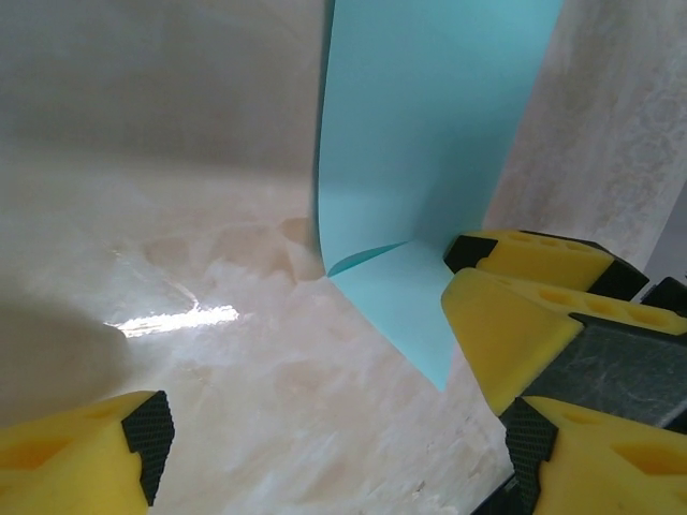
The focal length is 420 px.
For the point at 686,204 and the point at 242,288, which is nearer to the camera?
the point at 242,288

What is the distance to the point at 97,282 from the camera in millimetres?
86

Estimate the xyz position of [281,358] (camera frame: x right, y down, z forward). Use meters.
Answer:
(-0.017, 0.031, 0.133)

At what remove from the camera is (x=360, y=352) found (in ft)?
0.53

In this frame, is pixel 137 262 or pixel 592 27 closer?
pixel 137 262

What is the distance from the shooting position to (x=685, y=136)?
0.41 metres

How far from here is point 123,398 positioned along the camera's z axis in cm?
8.5

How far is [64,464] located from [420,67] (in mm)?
128

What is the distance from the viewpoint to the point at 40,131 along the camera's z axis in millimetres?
71

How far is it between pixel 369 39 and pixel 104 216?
7.8cm

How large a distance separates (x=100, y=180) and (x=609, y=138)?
29.4 centimetres

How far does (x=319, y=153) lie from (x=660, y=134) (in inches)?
14.64

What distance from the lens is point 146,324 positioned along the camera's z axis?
97 mm

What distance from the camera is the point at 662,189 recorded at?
442mm

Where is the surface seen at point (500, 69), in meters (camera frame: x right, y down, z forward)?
(0.061, -0.071, 0.155)

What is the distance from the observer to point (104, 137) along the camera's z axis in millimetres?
77

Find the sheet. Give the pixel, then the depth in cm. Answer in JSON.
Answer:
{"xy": [429, 129], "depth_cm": 14.1}

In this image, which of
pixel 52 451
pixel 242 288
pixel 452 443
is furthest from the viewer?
pixel 452 443
